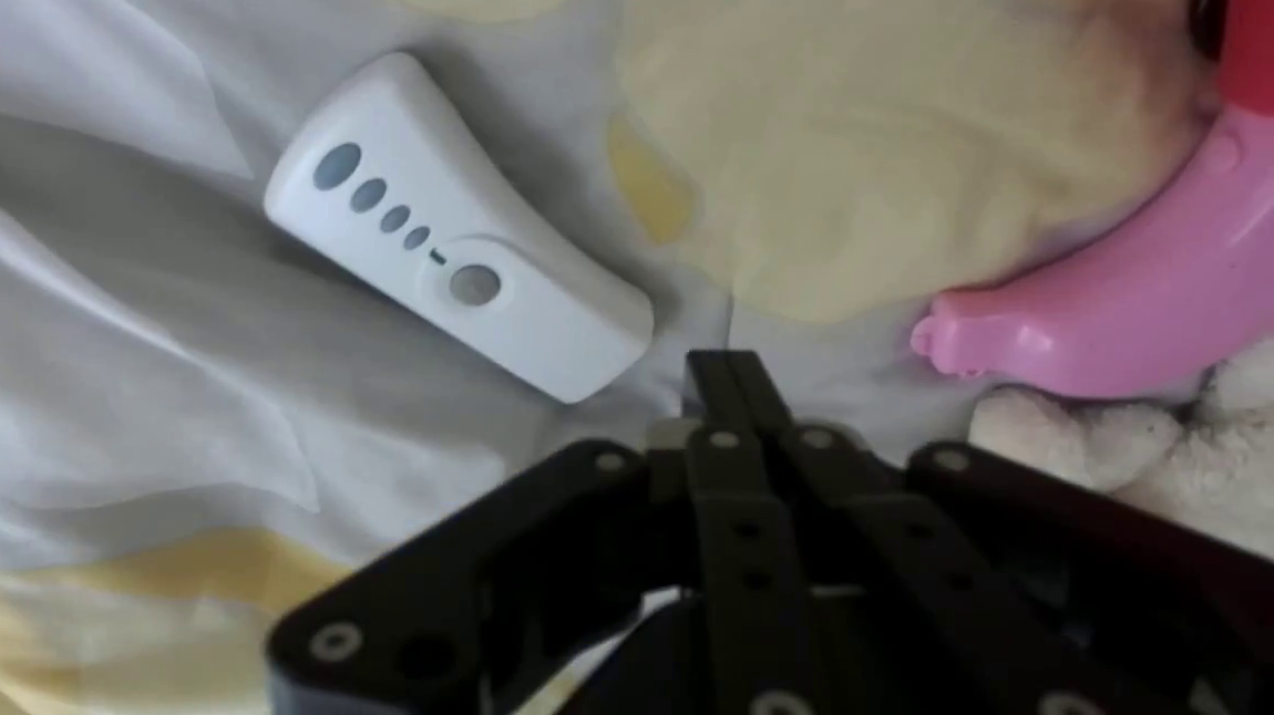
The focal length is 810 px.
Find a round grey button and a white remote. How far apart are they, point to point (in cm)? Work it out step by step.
Round grey button: pixel (473, 279), depth: about 24.5 cm
White remote: pixel (390, 193), depth: about 23.0 cm
Offset across the image: about 3.2 cm
Depth offset = 24.5 - 23.0 = 1.5 cm
Straight-line distance = sqrt(offset across the image^2 + depth offset^2) = sqrt(3.2^2 + 1.5^2) = 3.5 cm
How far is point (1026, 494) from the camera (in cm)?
11.2
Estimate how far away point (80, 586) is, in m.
0.259
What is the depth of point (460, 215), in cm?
23.6
